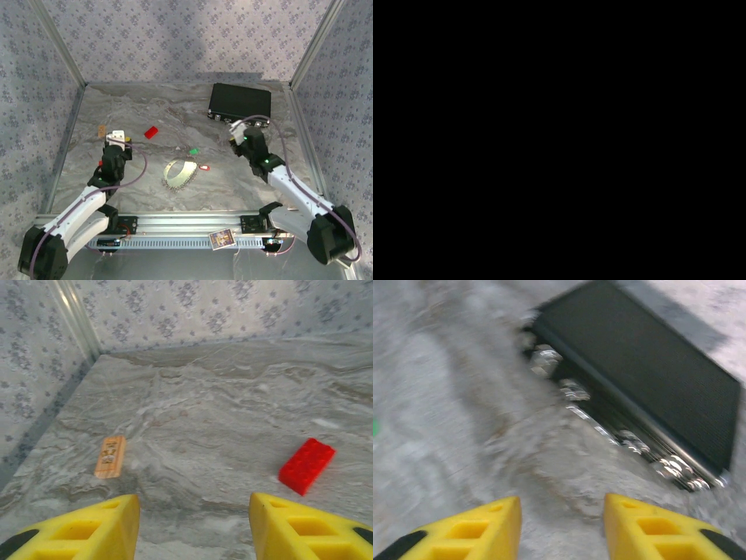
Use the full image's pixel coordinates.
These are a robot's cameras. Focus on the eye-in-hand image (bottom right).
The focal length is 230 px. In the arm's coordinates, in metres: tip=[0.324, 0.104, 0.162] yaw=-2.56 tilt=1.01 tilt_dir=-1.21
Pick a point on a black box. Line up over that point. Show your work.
Black box: at (647, 391)
Going straight down, the gripper lands at: (512, 534)
Offset right in the picture ≈ 0.133 m
Offset up in the picture ≈ 0.146 m
Picture right, in the arm's axes = (cos(yaw), sin(yaw)) = (cos(-2.56), sin(-2.56)) = (-0.836, -0.549)
Picture up, in the arm's axes = (-sin(yaw), cos(yaw)) = (0.549, -0.836)
Move = offset right × picture right + offset up × picture up = 0.133 × (-0.836, -0.549) + 0.146 × (0.549, -0.836) = (-0.031, -0.195) m
Goal = tip + move = (0.324, 0.104) + (-0.031, -0.195) = (0.293, -0.091) m
Distance to move = √((-0.031)² + (-0.195)²) = 0.197 m
Lined up to begin with (within 0.02 m)? 0.197 ≥ 0.02, so no
